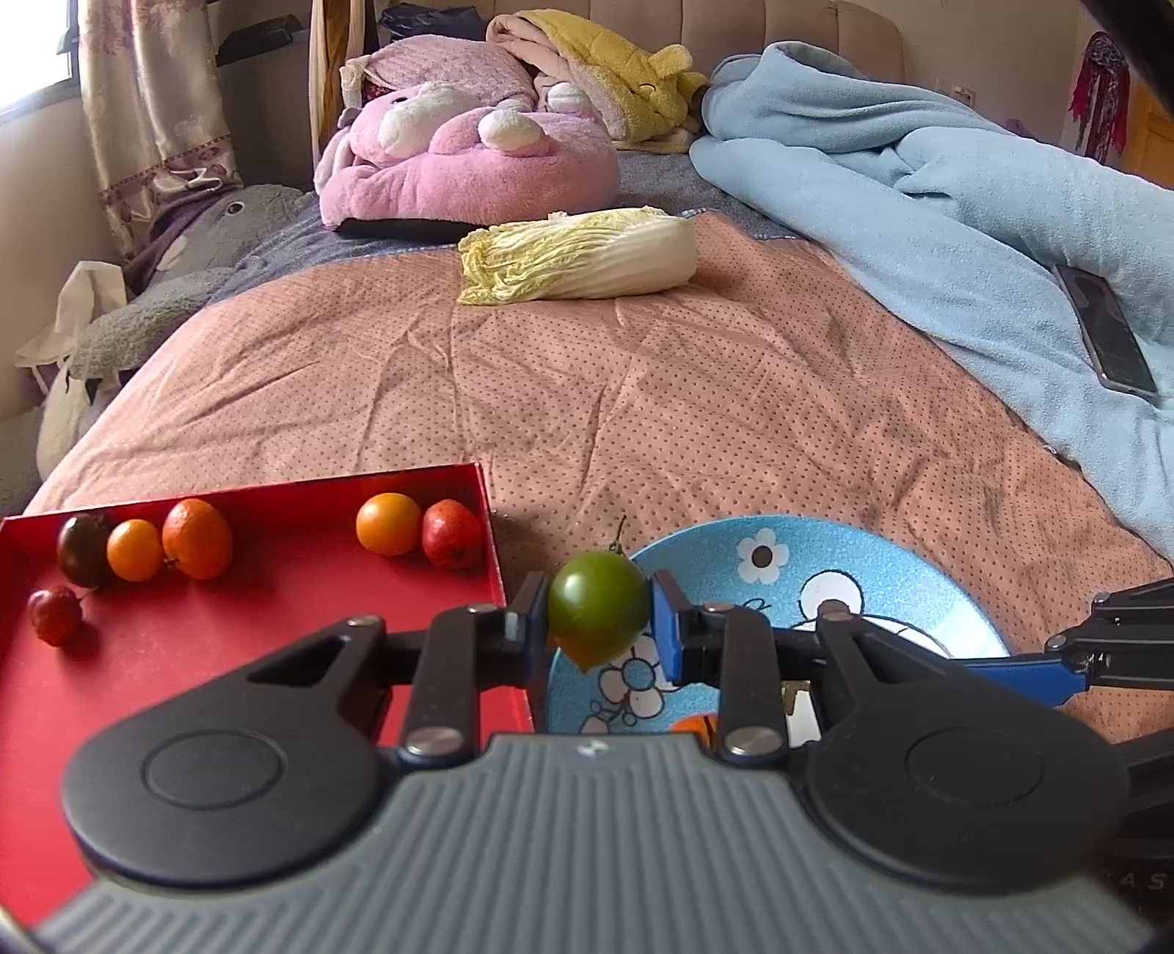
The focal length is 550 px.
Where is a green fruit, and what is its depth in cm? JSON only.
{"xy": [596, 607], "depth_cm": 13.9}
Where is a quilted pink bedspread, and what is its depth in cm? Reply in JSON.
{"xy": [764, 385], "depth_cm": 35.8}
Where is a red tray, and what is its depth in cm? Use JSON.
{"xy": [299, 574], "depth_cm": 23.2}
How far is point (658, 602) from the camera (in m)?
0.132
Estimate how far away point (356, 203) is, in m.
0.520
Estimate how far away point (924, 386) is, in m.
0.387
